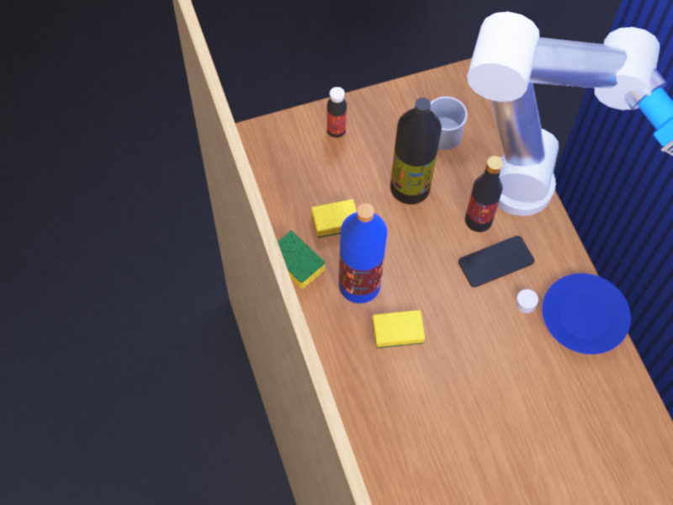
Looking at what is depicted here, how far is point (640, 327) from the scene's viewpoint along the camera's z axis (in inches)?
112.02

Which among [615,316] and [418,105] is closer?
[418,105]

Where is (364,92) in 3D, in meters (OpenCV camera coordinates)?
(0.064, -0.367, 2.351)

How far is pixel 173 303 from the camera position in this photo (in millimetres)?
3110

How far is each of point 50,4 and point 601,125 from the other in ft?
6.597

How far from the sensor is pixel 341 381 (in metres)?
2.034

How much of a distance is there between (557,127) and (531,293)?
1451mm

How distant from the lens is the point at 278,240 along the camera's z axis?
2136 mm

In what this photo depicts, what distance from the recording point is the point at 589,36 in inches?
141.51

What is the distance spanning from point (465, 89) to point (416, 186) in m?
0.339

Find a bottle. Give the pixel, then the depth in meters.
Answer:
(336, 114), 2.211 meters

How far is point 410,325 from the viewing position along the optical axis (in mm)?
2061

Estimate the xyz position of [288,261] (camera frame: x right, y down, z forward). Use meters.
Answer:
(-0.098, 0.018, 2.114)

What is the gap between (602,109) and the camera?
8.798 feet

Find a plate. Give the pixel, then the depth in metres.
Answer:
(586,313), 2.104 metres

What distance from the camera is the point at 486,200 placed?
207.1cm

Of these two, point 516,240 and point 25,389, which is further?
point 25,389

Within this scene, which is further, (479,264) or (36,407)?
(36,407)

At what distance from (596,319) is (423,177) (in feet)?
1.498
